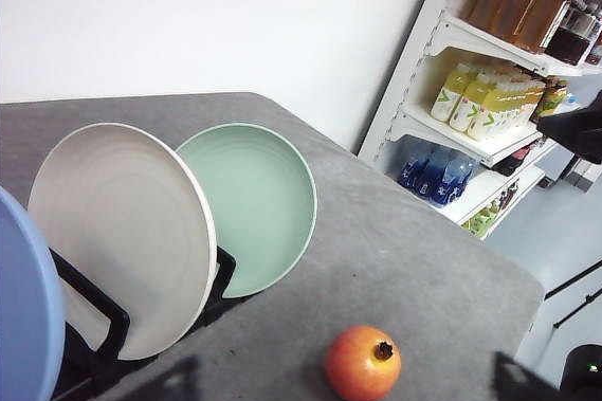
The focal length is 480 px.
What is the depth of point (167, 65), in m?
0.90
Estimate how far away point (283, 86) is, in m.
1.23
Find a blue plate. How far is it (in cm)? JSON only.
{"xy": [29, 296], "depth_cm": 29.0}
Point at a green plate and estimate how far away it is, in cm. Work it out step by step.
Pixel: (254, 177)
Edge pixels: (232, 124), (281, 277)
Apparent span = √((281 - 232)² + (277 - 124)²) = 161 px
Real span ≈ 18.7 cm
Depth = focal length · real span / apparent span = 480 · 18.7 / 161 = 55.8 cm
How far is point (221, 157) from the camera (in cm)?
57.5
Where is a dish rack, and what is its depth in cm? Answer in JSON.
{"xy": [90, 372], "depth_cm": 40.8}
